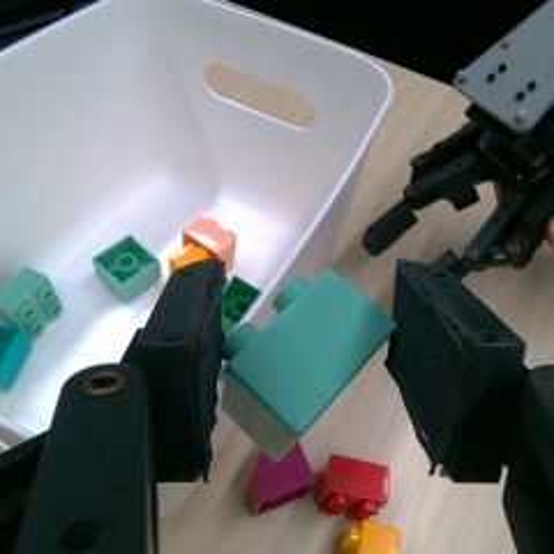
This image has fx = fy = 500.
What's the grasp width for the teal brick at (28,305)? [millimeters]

34

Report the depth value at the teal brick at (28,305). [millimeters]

294

